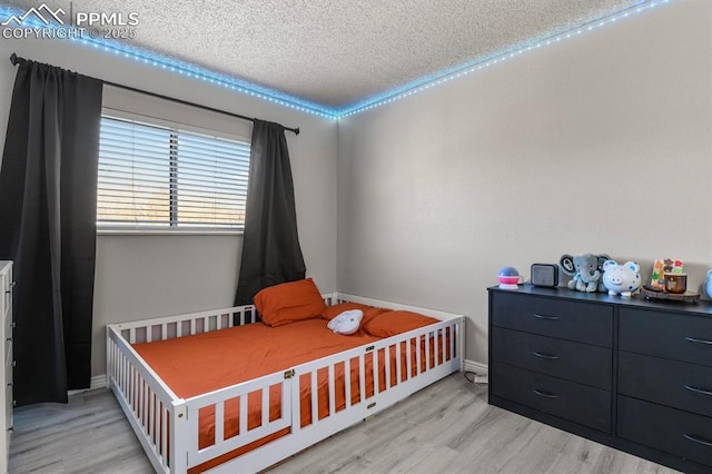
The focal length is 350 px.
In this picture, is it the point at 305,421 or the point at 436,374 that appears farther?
the point at 436,374

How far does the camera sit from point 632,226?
206cm

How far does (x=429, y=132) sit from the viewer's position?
9.96 feet

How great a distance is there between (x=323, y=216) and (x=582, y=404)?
2.70 meters

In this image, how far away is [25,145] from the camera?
2158 millimetres

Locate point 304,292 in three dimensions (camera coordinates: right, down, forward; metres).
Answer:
(-0.48, 0.51, 3.26)

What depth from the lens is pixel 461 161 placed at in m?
2.83

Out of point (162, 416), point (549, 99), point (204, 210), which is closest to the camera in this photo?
point (162, 416)

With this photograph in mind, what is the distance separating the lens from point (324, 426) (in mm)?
1866

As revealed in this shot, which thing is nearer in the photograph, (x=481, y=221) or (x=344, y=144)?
(x=481, y=221)

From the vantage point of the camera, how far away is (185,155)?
9.36 ft

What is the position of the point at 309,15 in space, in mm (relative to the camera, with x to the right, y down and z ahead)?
(-273, -1311, 2094)

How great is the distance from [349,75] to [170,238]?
1950 mm

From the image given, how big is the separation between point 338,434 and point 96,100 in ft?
8.61

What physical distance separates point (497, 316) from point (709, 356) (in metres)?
0.96

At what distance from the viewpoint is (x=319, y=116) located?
3.76 metres

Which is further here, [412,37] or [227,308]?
[227,308]

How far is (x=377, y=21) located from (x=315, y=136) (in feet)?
5.46

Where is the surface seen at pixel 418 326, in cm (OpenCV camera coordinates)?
(47, 67, 267)

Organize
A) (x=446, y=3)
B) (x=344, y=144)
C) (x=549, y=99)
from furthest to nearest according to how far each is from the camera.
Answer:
(x=344, y=144) > (x=549, y=99) > (x=446, y=3)

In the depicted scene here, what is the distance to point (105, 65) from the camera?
2.46 meters

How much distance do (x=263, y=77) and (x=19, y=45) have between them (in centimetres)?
151

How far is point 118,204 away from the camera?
8.34 ft
